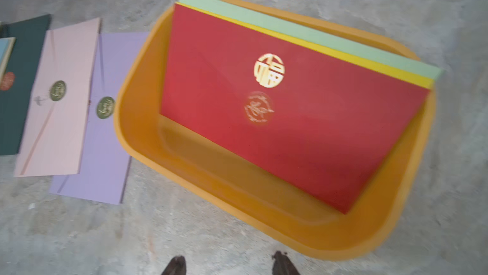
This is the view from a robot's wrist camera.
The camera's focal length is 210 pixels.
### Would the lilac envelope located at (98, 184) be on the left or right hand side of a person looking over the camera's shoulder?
left

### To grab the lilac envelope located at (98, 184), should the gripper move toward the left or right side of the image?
left

